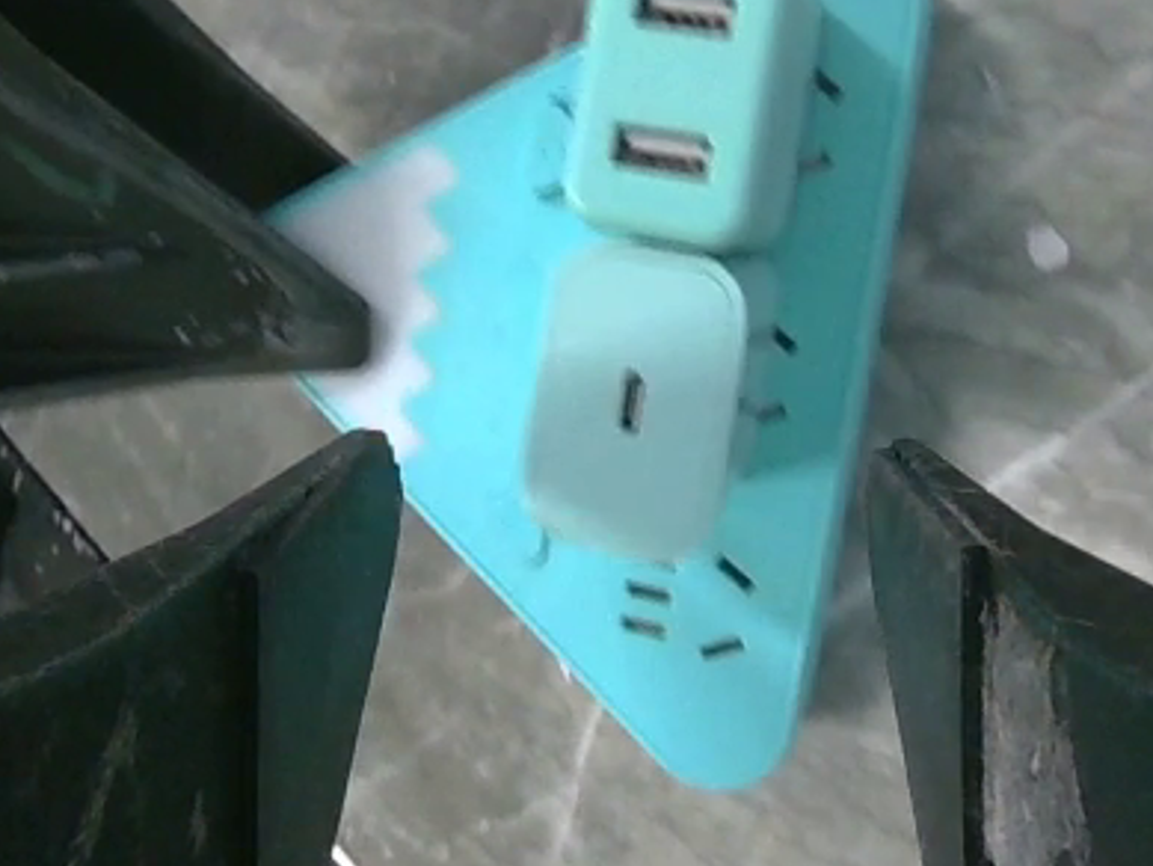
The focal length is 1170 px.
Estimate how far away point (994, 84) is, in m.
0.20
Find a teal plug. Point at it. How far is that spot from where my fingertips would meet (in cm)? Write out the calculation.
Where the fingertips would meet: at (653, 450), depth: about 14.9 cm
Teal plug: at (703, 13), depth: about 14.6 cm
Ahead = object depth - fingertip depth = 14.6 - 14.9 = -0.3 cm
Right of the fingertips: about 0.6 cm
Down from the fingertips: about -5.5 cm
Total distance = sqrt(ahead^2 + right^2 + down^2) = sqrt((-0.3)^2 + 0.6^2 + (-5.5)^2) = 5.5 cm
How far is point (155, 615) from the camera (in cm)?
8.7
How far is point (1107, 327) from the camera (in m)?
0.20
